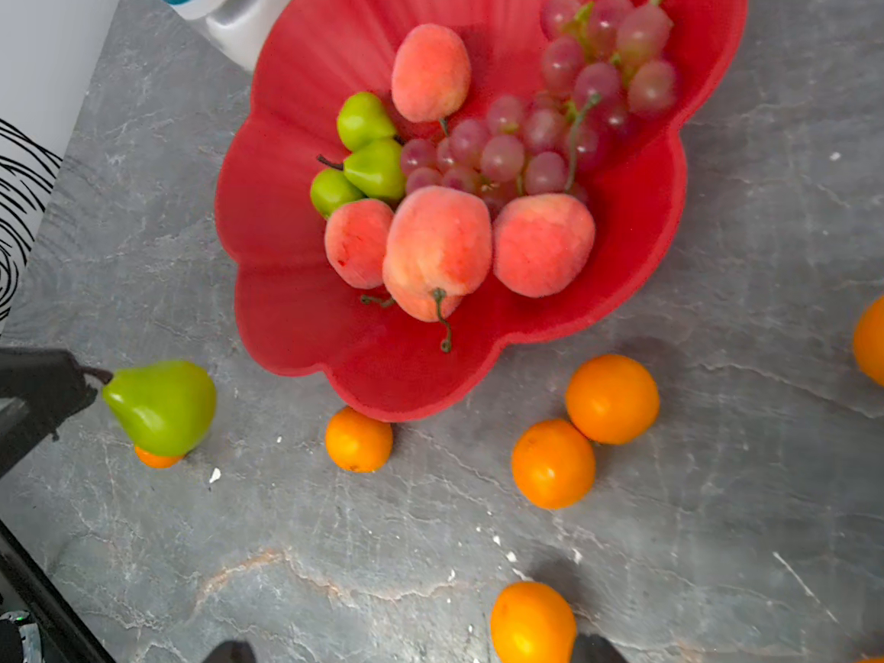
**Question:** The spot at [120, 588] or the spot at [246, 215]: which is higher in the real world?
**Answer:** the spot at [246, 215]

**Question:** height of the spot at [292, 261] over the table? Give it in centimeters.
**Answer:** 3cm

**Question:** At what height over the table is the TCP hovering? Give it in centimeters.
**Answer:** 14cm

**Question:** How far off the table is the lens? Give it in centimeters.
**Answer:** 22cm

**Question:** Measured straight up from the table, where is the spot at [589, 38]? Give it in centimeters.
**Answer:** 5cm

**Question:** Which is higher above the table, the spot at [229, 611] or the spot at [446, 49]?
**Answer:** the spot at [446, 49]

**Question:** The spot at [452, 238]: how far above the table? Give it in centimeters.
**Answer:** 7cm

